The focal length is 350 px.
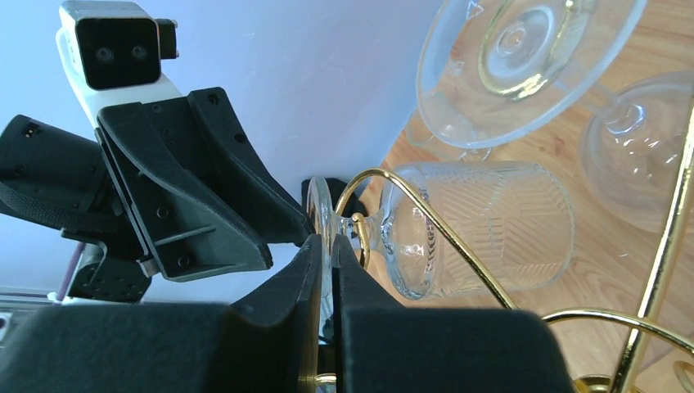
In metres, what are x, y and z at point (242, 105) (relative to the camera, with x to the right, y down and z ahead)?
(-0.182, -0.160, 0.631)

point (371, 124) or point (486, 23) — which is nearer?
point (486, 23)

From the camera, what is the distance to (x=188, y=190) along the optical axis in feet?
0.56

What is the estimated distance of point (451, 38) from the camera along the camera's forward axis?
0.12 meters

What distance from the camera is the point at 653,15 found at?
14.74 inches

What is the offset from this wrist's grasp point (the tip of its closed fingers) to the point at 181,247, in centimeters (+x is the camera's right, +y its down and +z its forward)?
(-8.5, 1.0, 4.8)

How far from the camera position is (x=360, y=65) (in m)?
0.65

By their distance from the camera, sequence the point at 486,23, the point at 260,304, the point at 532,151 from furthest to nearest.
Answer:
the point at 532,151 → the point at 486,23 → the point at 260,304

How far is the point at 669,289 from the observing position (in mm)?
312

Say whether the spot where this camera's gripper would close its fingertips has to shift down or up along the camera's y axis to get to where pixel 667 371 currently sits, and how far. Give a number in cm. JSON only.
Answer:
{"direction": "down", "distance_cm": 12.6}

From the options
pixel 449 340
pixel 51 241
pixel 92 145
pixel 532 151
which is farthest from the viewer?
pixel 51 241

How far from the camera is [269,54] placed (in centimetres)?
59.3

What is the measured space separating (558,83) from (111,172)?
0.22 metres

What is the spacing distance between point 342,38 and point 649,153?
467mm

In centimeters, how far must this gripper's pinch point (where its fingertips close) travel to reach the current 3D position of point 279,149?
58.0

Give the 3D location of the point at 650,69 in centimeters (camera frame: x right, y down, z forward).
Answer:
(32.1, -13.1, 36.5)

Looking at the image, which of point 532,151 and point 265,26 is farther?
point 265,26

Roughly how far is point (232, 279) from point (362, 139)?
1.562 feet

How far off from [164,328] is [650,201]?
1.443ft

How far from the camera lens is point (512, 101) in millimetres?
96

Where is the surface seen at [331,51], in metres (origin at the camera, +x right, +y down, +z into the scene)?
(-0.022, -0.253, 0.620)

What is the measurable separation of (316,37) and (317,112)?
0.453ft

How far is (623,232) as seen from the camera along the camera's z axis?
351 millimetres

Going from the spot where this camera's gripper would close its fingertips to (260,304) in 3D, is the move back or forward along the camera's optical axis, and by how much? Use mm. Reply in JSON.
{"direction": "back", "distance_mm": 74}

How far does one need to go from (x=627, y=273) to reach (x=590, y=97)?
0.668 ft

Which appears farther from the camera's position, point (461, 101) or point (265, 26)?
point (265, 26)

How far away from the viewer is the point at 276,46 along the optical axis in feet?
1.93
